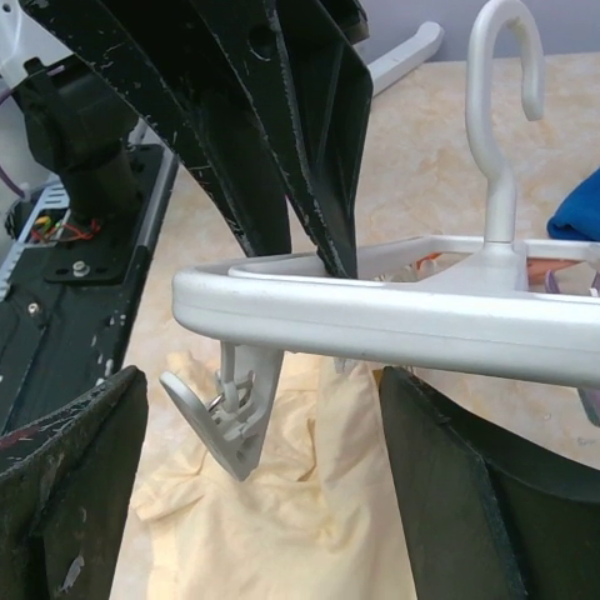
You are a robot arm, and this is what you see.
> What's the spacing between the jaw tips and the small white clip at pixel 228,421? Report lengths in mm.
About 16 mm.
